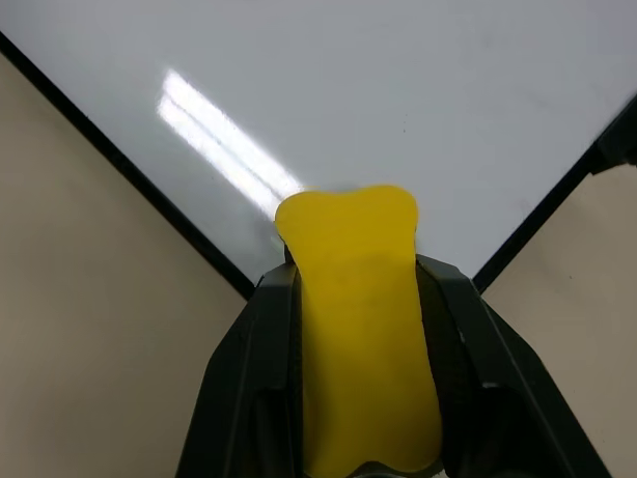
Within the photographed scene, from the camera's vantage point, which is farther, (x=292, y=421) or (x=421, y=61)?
(x=421, y=61)

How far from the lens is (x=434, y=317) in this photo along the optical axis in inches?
3.13

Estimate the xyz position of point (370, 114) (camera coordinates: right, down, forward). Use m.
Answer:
(0.015, -0.035, 0.116)

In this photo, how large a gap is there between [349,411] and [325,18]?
0.11 meters

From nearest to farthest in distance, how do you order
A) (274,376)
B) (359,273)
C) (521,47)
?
(274,376) → (359,273) → (521,47)

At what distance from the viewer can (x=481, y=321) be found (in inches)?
2.78

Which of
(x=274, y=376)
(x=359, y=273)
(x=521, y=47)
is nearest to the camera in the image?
(x=274, y=376)

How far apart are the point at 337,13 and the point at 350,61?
1.6 centimetres

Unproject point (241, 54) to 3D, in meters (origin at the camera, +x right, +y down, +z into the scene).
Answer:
(-0.022, -0.053, 0.116)

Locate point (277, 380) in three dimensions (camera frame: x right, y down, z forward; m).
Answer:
(-0.006, 0.022, 0.063)

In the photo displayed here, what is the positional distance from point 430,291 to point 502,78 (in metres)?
0.07

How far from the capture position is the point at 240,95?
0.11m

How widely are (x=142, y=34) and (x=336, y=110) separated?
0.06 metres

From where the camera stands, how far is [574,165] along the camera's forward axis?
0.12 meters

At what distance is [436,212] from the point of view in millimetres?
112

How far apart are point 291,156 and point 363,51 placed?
0.04 metres

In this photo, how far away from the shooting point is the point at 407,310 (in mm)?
86

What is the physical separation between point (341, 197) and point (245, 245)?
0.093 feet

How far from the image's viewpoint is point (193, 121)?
0.365 ft

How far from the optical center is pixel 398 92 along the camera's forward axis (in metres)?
0.12

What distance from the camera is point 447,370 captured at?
73mm

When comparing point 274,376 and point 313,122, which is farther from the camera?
point 313,122
